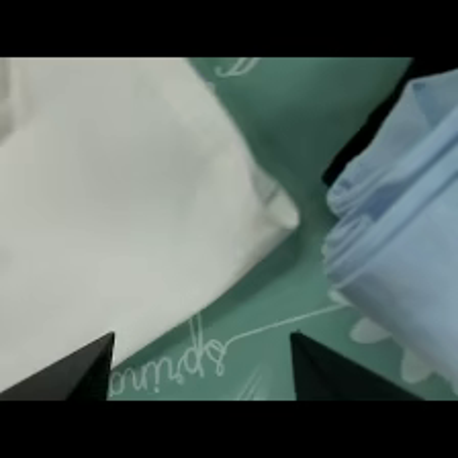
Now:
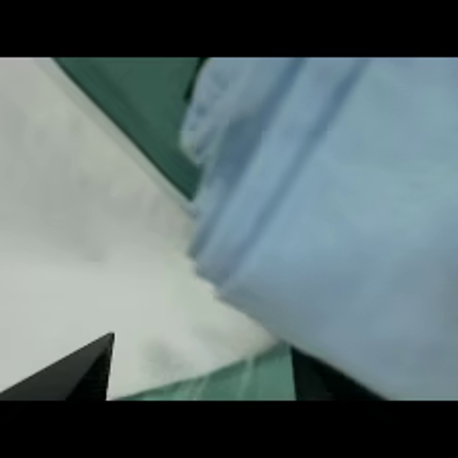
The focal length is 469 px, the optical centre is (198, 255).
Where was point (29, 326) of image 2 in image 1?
hidden
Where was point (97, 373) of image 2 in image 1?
on the gripper
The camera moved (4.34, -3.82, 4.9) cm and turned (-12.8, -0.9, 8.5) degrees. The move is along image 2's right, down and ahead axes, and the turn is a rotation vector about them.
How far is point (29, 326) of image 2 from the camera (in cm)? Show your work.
Match in image 1: hidden, so can't triangulate
Estimated depth: about 25.6 cm
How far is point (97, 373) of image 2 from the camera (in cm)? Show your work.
Match in image 1: it moves with the camera, so can't triangulate
Estimated depth: about 16.9 cm
